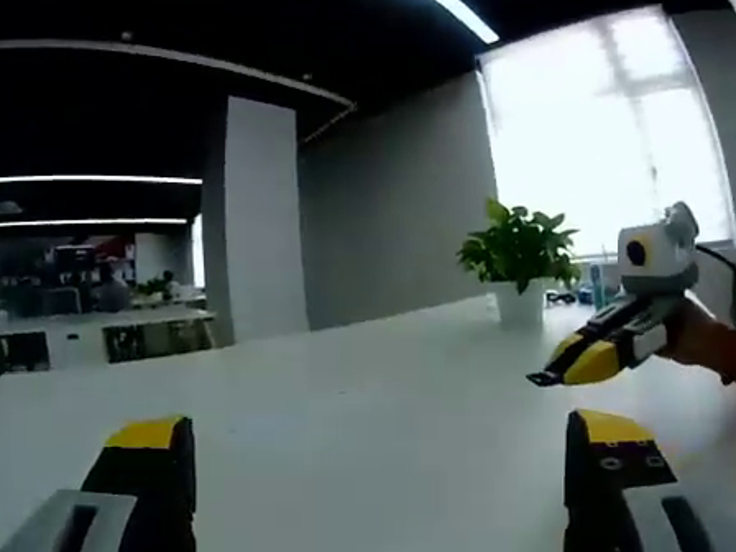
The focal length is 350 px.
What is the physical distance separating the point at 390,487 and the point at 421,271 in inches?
106.82

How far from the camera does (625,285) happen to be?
26.2 cm

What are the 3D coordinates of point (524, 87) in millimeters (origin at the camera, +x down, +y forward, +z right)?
(-1445, 2211, 1222)

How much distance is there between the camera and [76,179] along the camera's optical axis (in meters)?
3.576

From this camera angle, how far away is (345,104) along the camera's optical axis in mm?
3183

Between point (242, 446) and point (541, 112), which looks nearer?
point (242, 446)

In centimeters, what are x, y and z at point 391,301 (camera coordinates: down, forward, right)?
(23.4, 317.1, 21.7)

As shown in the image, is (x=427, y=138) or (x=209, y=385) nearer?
(x=209, y=385)

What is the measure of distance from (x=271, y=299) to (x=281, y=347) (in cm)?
187.6

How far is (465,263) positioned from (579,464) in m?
1.019

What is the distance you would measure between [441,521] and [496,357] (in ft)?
1.531

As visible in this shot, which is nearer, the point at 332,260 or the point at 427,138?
the point at 427,138

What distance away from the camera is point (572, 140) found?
2014 millimetres

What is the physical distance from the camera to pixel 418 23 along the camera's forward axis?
2185 mm

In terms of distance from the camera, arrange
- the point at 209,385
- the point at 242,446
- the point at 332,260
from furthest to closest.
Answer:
the point at 332,260
the point at 209,385
the point at 242,446

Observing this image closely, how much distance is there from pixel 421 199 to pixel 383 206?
43.0 cm

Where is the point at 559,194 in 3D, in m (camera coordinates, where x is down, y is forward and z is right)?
(-0.558, 2.135, 1.349)

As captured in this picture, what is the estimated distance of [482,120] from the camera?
244.8 centimetres

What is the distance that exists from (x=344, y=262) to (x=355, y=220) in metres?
0.445

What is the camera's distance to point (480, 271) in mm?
1028

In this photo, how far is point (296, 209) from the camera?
294.3 cm

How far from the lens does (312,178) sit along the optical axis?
3.908m

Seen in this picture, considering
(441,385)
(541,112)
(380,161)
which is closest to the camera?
(441,385)
